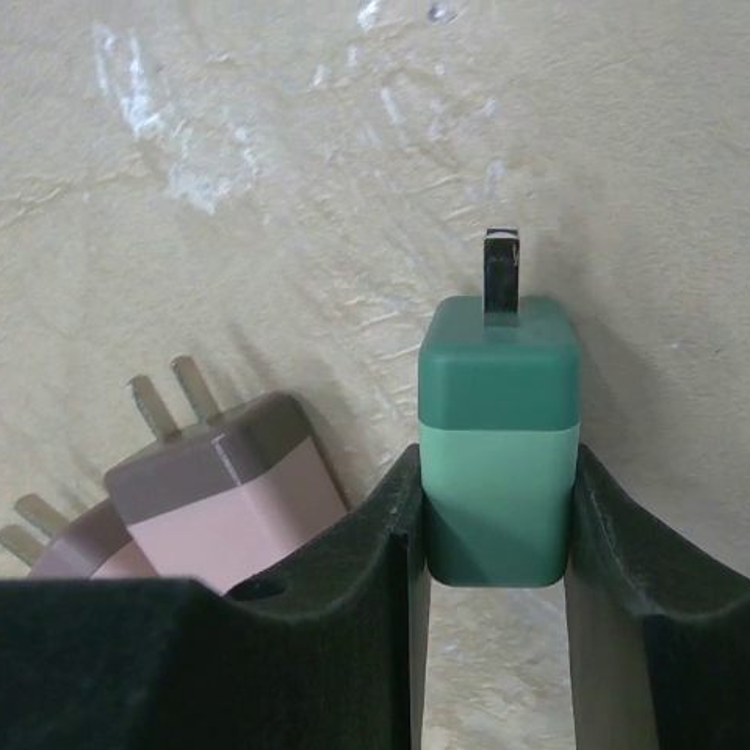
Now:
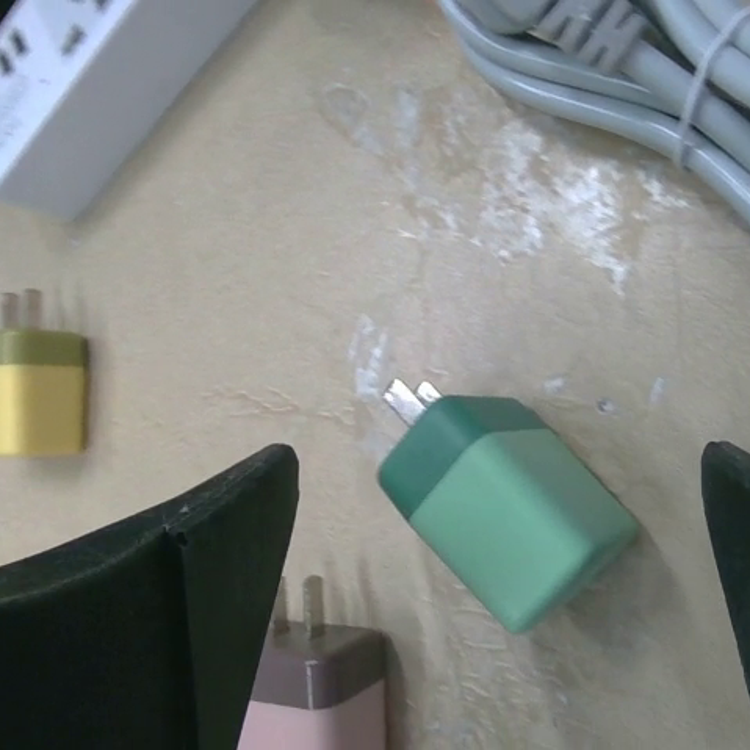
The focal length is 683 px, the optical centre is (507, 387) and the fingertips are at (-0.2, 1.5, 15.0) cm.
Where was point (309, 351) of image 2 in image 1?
[47, 105]
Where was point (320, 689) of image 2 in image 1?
[239, 459]
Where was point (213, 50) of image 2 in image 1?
out of view
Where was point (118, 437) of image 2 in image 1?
out of view
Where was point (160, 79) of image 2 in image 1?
out of view
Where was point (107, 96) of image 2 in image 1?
out of view
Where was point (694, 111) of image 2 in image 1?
out of view
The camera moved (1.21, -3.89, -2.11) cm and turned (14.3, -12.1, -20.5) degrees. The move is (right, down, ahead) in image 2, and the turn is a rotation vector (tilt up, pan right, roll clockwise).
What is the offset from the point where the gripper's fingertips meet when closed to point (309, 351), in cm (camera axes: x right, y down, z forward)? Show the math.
In image 1: (47, 105)
Lens distortion: small
Without the rotation = (47, 105) rotated by (-14.3, 12.1, 20.5) degrees = (333, 209)
Shift in y = 209 - 351 = -142 px
Pixels from centre = 209 - 387 = -178 px
Depth = (focal length × move down - pixels from centre × move ahead) / shift = (683 × (-3.89) - (-178) × (-2.11)) / (-142) = (-2656.87 - 375.58) / (-142) = -3032.45 / (-142) = 21.4 cm
Right of the camera = (x - centre x) × depth / focal length = (309 - 507) × 21.4 / 683 = -6.2 cm
Down from the camera = (y - centre y) × depth / focal length = (351 - 387) × 21.4 / 683 = -1.1 cm
From the fingertips = (right, down, depth) - fingertips = (-6.2, -1.1, 21.4) - (-0.2, 1.5, 15.0) = (-6.0, -2.6, 6.4) cm
Between the fingers? no
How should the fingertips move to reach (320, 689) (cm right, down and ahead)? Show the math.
In image 1: (239, 459)
Lens distortion: small
Without the rotation = (239, 459) rotated by (-14.3, 12.1, 20.5) degrees = (347, 552)
Shift in y = 552 - 689 = -137 px
Pixels from centre = 552 - 387 = 165 px
Depth = (focal length × move down - pixels from centre × move ahead) / shift = (683 × (-3.89) - 165 × (-2.11)) / (-137) = (-2656.87 - (-348.15)) / (-137) = -2308.72 / (-137) = 16.9 cm
Right of the camera = (x - centre x) × depth / focal length = (320 - 507) × 16.9 / 683 = -4.6 cm
Down from the camera = (y - centre y) × depth / focal length = (689 - 387) × 16.9 / 683 = 7.5 cm
From the fingertips = (right, down, depth) - fingertips = (-4.6, 7.5, 16.9) - (-0.2, 1.5, 15.0) = (-4.4, 6.0, 1.9) cm
Between the fingers? no
